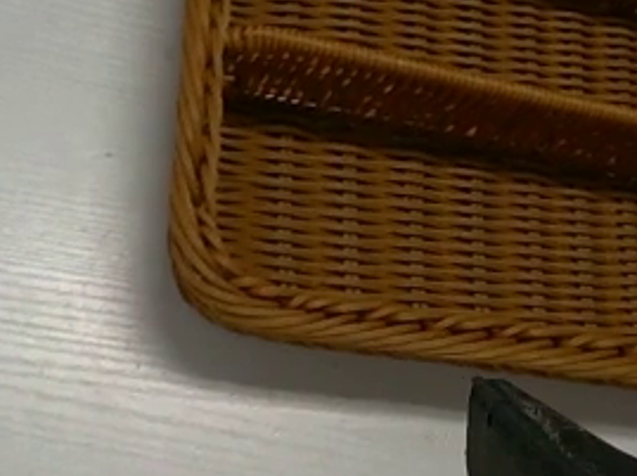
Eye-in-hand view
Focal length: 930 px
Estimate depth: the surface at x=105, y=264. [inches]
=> around 14.1 in
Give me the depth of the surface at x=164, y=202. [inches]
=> around 14.6 in
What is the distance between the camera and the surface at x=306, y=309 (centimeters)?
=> around 31.4 cm
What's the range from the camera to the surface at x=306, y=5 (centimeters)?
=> around 41.2 cm
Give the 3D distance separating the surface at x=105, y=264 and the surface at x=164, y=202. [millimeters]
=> around 35 mm
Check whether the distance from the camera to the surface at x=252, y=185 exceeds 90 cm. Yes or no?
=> no
